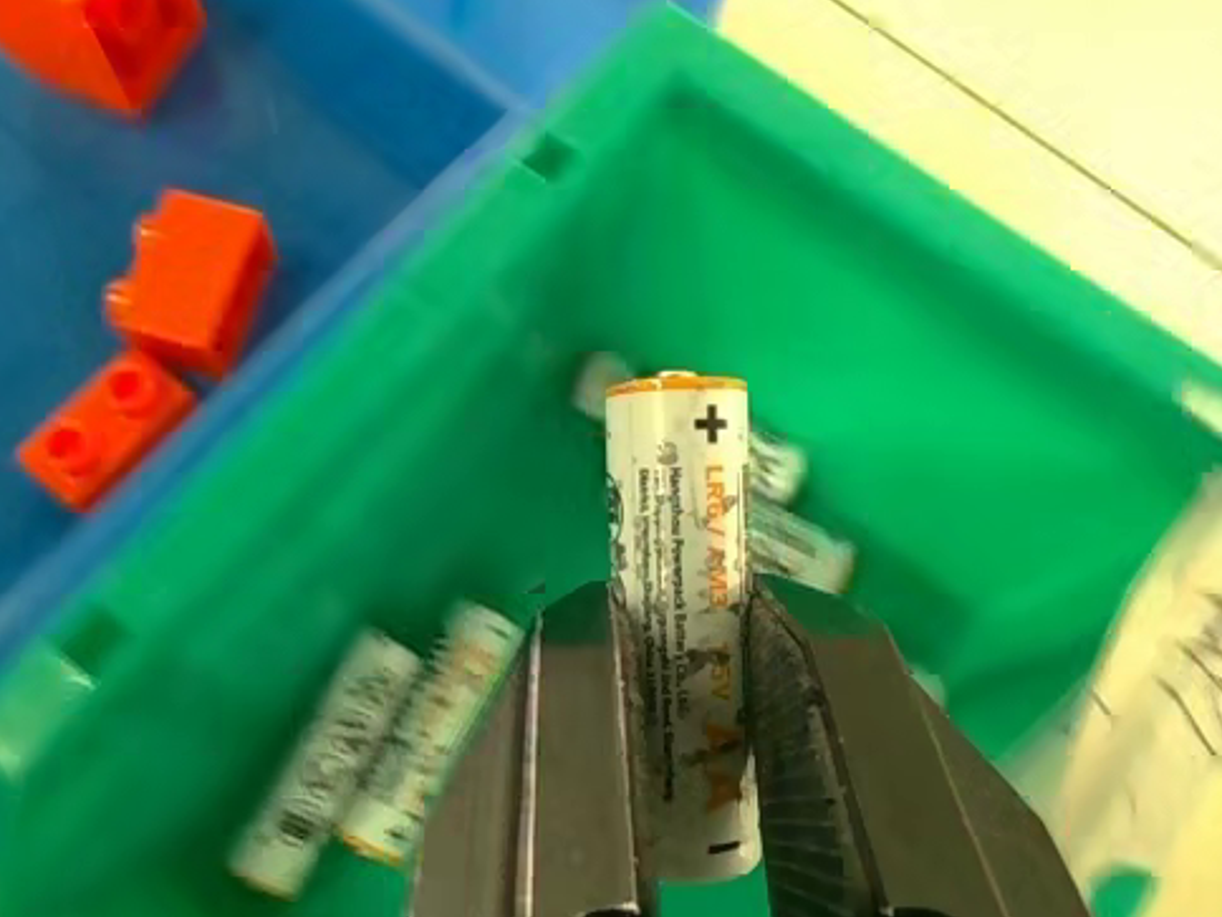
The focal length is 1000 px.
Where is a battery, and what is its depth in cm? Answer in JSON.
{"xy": [677, 425], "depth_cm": 9.2}
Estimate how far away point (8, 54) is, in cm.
23.3
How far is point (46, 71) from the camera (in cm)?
23.1
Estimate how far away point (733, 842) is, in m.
0.092
